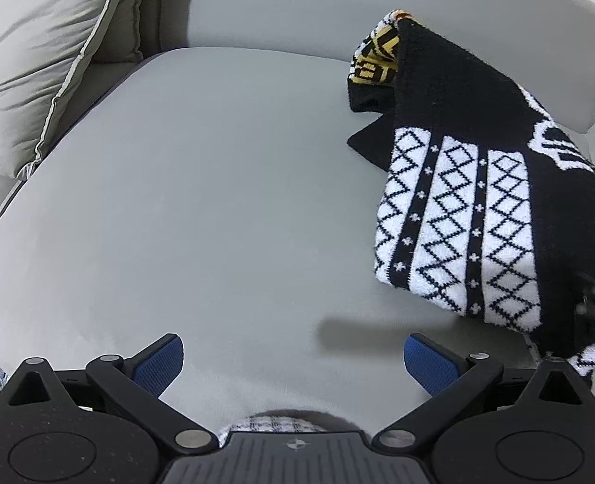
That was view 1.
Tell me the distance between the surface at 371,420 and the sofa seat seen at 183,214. Roughly 26.1 cm.
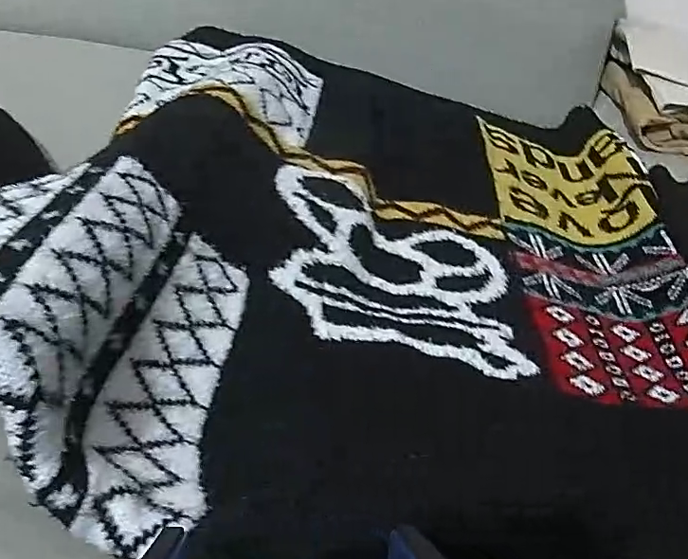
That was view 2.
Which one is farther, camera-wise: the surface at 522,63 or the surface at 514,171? The surface at 522,63 is further.
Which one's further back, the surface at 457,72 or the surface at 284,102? The surface at 457,72.
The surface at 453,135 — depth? Looks like 52.4 cm.
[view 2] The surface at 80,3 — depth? It's 55.4 cm away.
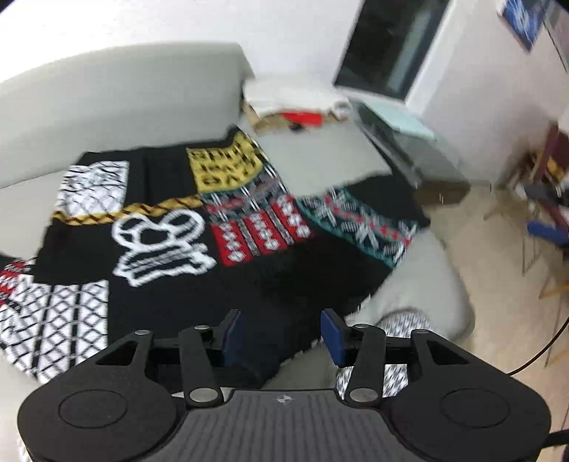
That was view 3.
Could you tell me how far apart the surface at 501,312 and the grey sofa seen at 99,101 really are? I get 165.5 cm.
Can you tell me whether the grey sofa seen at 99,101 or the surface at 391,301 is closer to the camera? The surface at 391,301 is closer to the camera.
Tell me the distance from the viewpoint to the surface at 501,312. I'd estimate 98.4 cm.
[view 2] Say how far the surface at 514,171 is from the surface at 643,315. It's about 15.8 cm.
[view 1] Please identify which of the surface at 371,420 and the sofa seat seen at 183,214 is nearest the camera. The surface at 371,420 is nearer the lens.
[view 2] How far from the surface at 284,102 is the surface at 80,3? Roughly 23.1 cm in a straight line.
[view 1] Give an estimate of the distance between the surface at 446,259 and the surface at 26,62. Roughly 63.3 cm.
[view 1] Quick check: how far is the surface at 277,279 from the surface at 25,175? It comes to 42.6 cm.
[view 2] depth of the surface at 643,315 41.0 cm.
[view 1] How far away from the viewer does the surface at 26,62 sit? Around 38.3 cm.
